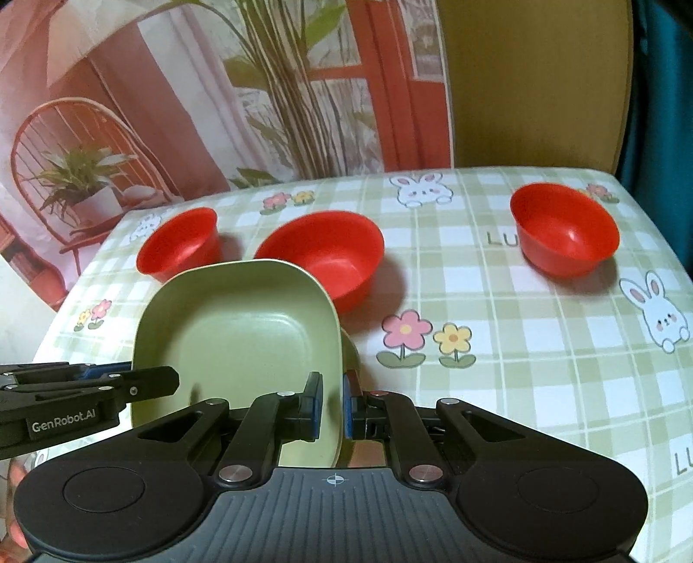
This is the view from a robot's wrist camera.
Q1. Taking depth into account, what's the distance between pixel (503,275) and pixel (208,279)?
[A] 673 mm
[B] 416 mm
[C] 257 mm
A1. C

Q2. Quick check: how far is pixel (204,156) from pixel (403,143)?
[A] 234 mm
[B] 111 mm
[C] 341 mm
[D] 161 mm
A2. C

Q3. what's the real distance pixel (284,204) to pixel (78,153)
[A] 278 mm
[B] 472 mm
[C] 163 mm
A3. B

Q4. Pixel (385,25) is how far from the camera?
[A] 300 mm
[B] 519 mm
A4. A

